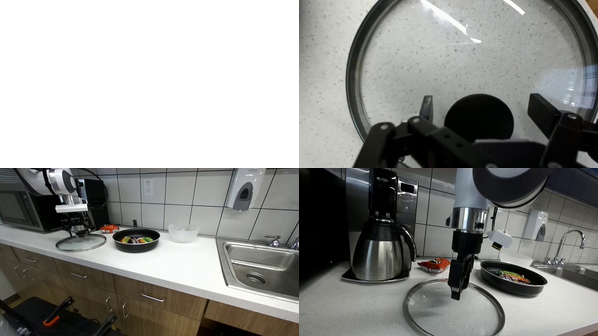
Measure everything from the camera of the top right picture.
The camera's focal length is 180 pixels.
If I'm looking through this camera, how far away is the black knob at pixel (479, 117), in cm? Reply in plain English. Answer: From the lens, the black knob at pixel (479, 117) is about 14.9 cm away.
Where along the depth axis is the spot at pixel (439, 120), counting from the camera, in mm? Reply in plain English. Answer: The spot at pixel (439, 120) has a depth from the camera of 223 mm.
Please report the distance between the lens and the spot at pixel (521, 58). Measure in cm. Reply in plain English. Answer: The camera is separated from the spot at pixel (521, 58) by 19.8 cm.
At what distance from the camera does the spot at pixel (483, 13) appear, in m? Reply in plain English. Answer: Measured from the camera, the spot at pixel (483, 13) is 0.184 m away.
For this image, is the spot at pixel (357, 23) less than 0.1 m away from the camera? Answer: no
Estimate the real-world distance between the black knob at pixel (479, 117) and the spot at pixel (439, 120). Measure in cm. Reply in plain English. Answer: The straight-line distance between the black knob at pixel (479, 117) and the spot at pixel (439, 120) is 8.4 cm.
